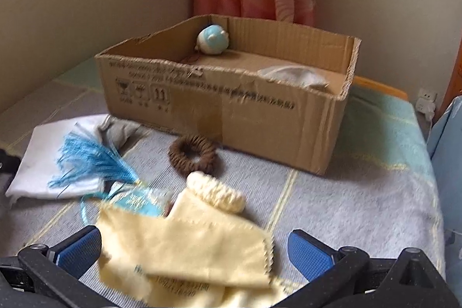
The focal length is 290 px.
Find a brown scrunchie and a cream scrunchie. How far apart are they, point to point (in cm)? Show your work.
Brown scrunchie: at (193, 155), depth ~ 27.2 cm
Cream scrunchie: at (217, 194), depth ~ 19.7 cm
Difference across the image ~ 3.3 cm
Depth difference = 27.2 - 19.7 = 7.5 cm
Straight-line distance = sqrt(difference across the image**2 + depth difference**2) = sqrt(3.3**2 + 7.5**2) = 8.2 cm
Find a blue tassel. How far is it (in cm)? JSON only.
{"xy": [92, 161], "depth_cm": 24.3}
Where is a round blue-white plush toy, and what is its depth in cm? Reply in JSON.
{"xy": [213, 39], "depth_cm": 41.1}
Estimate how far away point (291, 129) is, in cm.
22.4
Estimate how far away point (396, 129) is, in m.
0.30
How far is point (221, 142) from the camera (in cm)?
27.4
